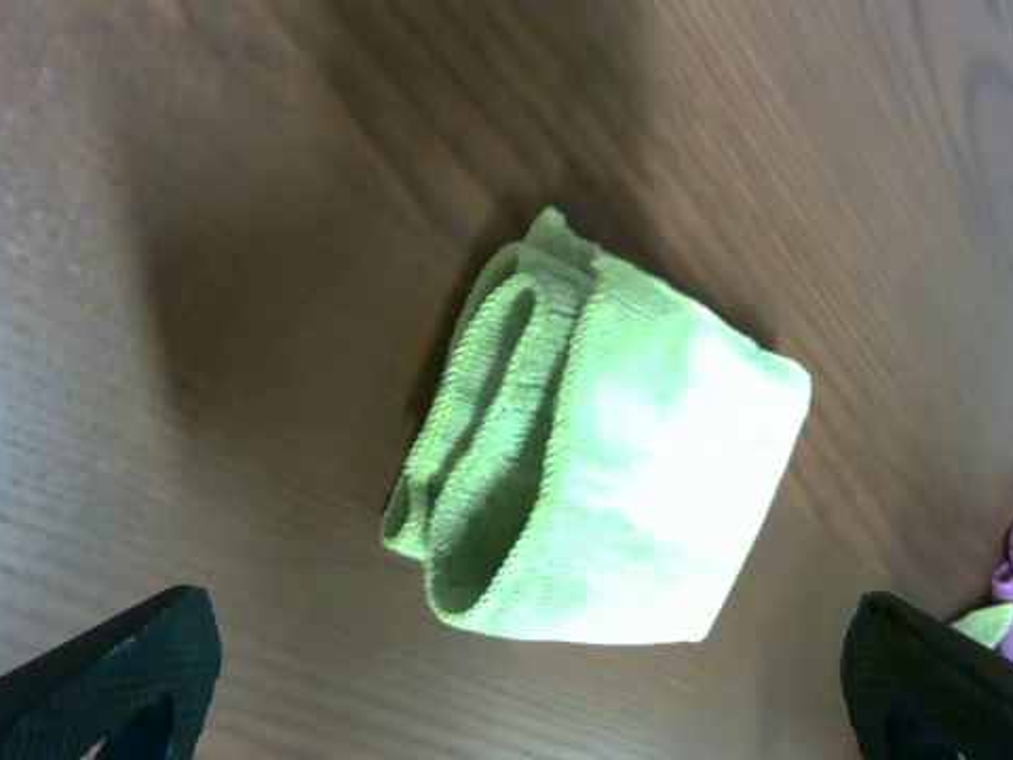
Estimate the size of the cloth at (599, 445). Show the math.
True size ≈ 10.9 cm
Opposite edges: (520, 637), (667, 285)
Apparent size = √((667 - 520)² + (637 - 285)²) = 381 px
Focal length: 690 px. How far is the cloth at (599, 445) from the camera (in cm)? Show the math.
Depth = focal length × true size / apparent size = 690 × 10.9 / 381 = 19.7 cm
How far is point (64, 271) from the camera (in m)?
0.157
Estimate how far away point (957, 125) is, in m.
0.357
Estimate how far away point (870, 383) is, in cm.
35.7
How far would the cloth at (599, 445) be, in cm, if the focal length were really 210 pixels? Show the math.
Depth = focal length × true size / apparent size = 210 × 10.9 / 381 = 6.0 cm
